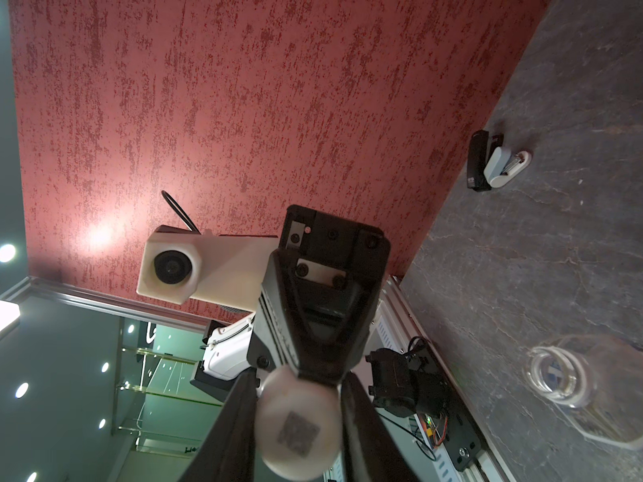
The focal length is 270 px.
Order pixel [242, 425] and pixel [142, 157] by distance to the camera: which is closest? Return JSON.
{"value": "pixel [242, 425]"}
Give me the range from the camera to pixel [262, 53]. I need it in inches. Return JSON.
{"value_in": 20.5}
Find the depth of pixel [541, 68]. I need it in inches. Return JSON.
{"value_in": 19.6}
How far does pixel [345, 96] lie from the point of view of this shot in inches? Return JSON.
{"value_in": 22.7}
please estimate depth for pixel [345, 404]
I need it in inches. Return JSON.
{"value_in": 3.4}
how about pixel [564, 79], is it farther than 43 in from the camera
Return JSON.
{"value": false}
